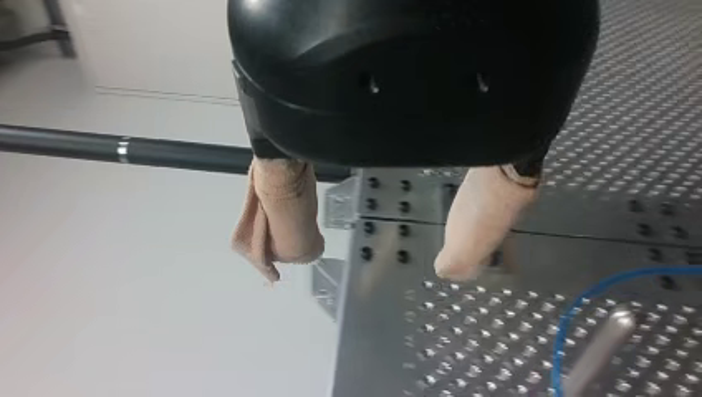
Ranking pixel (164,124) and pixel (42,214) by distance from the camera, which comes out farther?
Pixel (164,124).

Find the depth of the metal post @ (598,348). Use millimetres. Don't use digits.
Two hundred four millimetres.

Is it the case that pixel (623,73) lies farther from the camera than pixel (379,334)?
Yes.

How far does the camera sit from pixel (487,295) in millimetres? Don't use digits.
Three hundred eighty-eight millimetres.

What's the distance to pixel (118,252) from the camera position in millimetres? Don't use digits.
One thousand two hundred sixty-three millimetres.

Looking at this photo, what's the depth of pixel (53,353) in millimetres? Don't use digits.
One thousand fifty-four millimetres.

